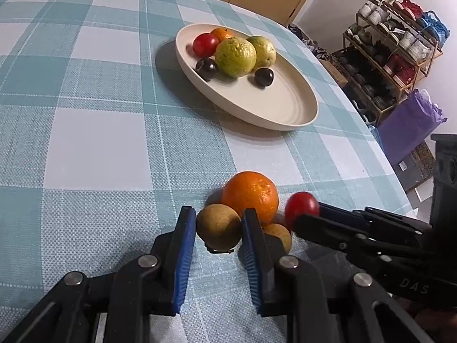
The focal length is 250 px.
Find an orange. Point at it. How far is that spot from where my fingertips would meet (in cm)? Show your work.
Where the fingertips would meet: at (218, 214), depth ≈ 13.1 cm
Orange: at (248, 189), depth ≈ 16.2 cm
Forward = object depth − fingertip depth = 16.2 − 13.1 = 3.1 cm
Right of the fingertips ≈ 2.0 cm
Down from the fingertips ≈ -0.8 cm
Distance = √(forward² + right² + down²) = √(3.1² + 2.0² + (-0.8)²) = 3.8 cm
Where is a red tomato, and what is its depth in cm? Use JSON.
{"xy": [206, 43], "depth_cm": 27.6}
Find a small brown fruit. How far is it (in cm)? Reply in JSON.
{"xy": [219, 227], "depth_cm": 12.2}
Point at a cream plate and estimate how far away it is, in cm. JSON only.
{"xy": [286, 104], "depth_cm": 31.0}
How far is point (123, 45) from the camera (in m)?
0.252
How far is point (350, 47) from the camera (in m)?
1.703
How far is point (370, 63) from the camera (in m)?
1.551
